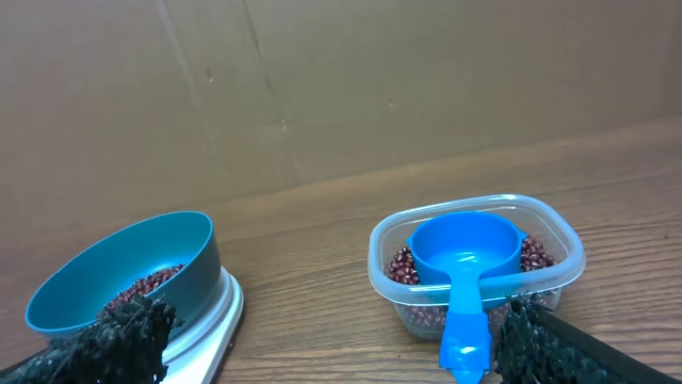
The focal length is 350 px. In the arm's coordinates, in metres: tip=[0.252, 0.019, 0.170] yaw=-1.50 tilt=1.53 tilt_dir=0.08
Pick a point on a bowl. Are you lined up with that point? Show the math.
Bowl: pixel (129, 271)
Spot straight below the gripper: below the image
Offset right in the image ≈ -0.280 m
Offset up in the image ≈ 0.239 m
Image right, in the arm's axes = (cos(yaw), sin(yaw)) = (cos(-1.50), sin(-1.50)) = (0.071, -0.997)
Image up, in the arm's axes = (-sin(yaw), cos(yaw)) = (0.997, 0.071)
Move = offset right × image right + offset up × image up = -0.280 × (0.071, -0.997) + 0.239 × (0.997, 0.071) = (0.218, 0.296) m
New position = tip + move = (0.252, 0.019) + (0.218, 0.296) = (0.470, 0.315) m
Length of the move = √(0.218² + 0.296²) = 0.368 m
Lined up (within 0.02 m)? 0.368 ≥ 0.02, so no
